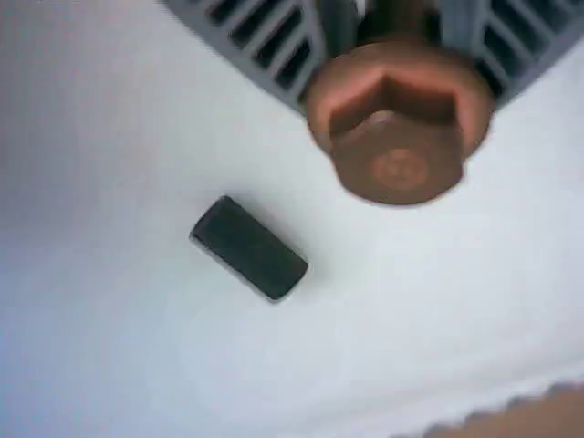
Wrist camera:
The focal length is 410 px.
Is the surface at (506, 364) farther from the camera than the surface at (410, 99), or is it the other way around? surface at (506, 364)
what is distance of the surface at (148, 212) to the camera
Answer in centimetres. 27
Where along the depth axis is the surface at (437, 308), counting from the camera? Answer in centimetres. 25
